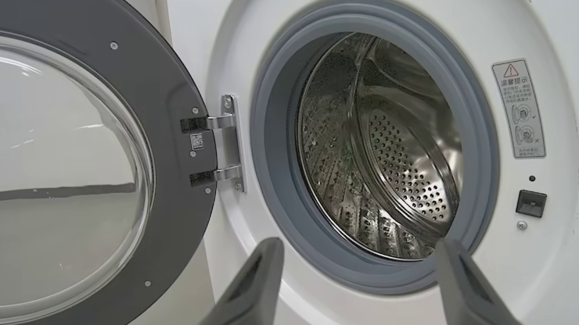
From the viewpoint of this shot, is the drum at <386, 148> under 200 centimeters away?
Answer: yes
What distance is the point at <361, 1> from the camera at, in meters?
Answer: 0.401 meters
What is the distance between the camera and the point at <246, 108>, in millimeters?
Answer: 565 millimeters
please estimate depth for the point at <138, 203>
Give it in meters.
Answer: 0.519 meters
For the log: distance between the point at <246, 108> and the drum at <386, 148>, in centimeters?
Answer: 37.9 centimeters
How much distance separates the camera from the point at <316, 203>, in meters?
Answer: 0.623 meters
